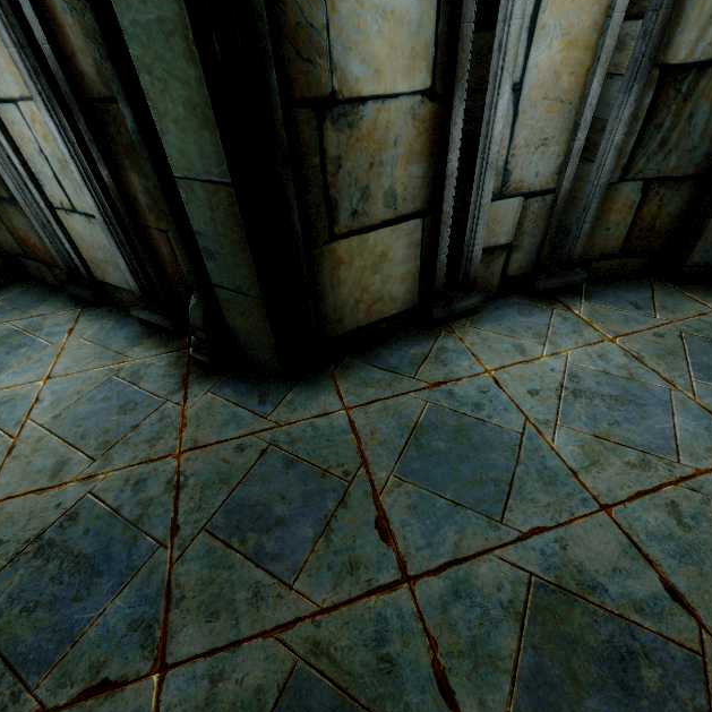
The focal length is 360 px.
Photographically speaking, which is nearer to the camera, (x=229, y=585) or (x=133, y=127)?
(x=229, y=585)

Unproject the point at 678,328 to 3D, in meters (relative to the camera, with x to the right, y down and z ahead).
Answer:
(2.24, -0.19, 2.51)

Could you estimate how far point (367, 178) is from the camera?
187cm

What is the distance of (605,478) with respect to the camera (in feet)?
5.67

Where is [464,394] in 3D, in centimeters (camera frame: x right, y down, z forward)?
(65, 23, 217)

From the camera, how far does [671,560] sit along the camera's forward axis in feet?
4.77

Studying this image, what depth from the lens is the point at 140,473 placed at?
1.89m

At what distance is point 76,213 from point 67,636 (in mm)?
2516

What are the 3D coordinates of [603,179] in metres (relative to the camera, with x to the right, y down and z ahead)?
(1.67, -1.19, 2.42)

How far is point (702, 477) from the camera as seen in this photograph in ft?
5.60

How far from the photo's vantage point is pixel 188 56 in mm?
1292

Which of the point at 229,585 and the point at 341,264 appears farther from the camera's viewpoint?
the point at 341,264

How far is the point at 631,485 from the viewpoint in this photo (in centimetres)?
170

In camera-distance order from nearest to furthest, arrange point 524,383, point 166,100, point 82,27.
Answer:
point 166,100, point 82,27, point 524,383

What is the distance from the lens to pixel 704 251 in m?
2.73

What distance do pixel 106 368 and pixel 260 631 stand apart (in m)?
2.05

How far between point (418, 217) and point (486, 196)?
469 mm

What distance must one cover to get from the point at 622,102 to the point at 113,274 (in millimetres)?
3653

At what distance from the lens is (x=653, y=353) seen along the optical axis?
7.69 feet

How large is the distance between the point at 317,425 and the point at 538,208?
2089mm

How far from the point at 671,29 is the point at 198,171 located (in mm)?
2642

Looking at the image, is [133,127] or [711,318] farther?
[711,318]

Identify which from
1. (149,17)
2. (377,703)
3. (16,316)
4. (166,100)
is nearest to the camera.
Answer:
(377,703)
